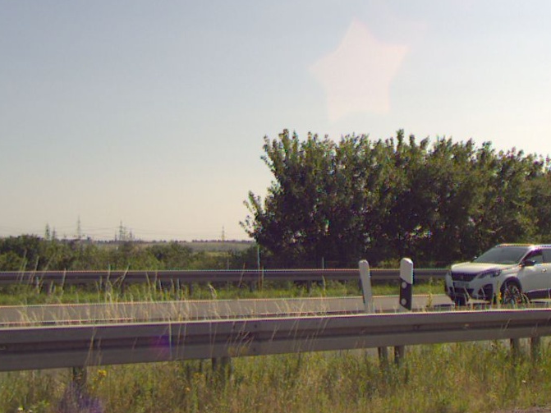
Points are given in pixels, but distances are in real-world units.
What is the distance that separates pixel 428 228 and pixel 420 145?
11.7ft

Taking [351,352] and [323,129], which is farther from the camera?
[323,129]

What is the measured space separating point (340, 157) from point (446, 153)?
4.02 m

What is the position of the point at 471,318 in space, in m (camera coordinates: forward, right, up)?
(8.34, 2.01, -1.10)

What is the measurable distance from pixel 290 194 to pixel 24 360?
22899 mm

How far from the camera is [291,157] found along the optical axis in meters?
28.3

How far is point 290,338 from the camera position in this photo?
7041 mm

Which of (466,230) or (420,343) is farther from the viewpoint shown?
(466,230)

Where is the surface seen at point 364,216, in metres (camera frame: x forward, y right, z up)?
(31.99, 3.49, -0.37)

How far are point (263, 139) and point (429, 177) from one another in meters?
6.54

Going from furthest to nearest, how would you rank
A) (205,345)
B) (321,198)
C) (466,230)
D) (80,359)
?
1. (466,230)
2. (321,198)
3. (205,345)
4. (80,359)

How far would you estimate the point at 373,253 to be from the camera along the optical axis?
1207 inches

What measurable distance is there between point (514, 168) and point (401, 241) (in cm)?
562

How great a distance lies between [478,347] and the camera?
27.9ft

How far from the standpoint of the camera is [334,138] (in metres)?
31.4

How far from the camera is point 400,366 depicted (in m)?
7.82

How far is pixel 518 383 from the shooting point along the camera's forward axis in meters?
8.09

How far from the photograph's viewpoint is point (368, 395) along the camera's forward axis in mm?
7432

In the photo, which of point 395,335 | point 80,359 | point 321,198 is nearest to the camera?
point 80,359

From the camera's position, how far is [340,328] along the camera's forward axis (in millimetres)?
7506

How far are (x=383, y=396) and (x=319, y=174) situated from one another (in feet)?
79.8

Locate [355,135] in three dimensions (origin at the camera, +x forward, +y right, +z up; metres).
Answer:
(29.86, 2.93, 2.48)

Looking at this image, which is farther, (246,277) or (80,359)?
(246,277)
